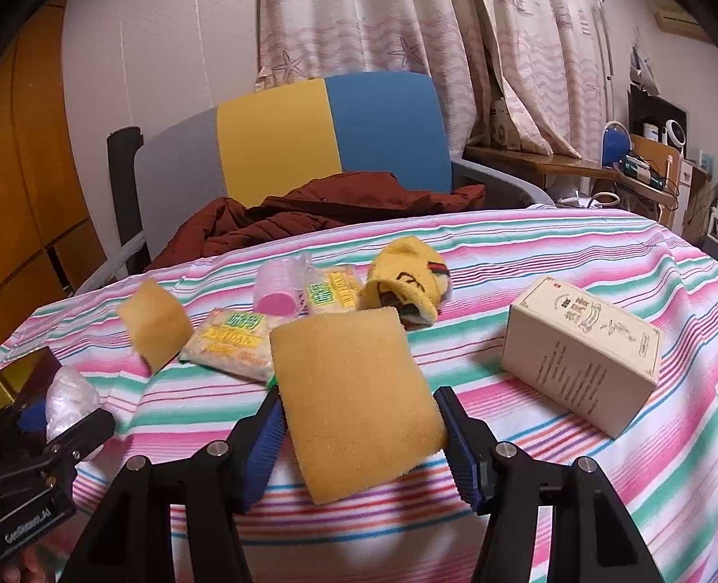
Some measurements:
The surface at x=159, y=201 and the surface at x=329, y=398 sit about 105.4 cm from each other.
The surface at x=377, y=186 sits 52.4 cm from the camera.
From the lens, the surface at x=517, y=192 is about 59.9 cm away.
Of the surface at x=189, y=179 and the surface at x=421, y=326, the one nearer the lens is the surface at x=421, y=326.
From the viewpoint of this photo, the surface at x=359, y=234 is 37.3 cm away.
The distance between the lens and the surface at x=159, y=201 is 81.6 cm.
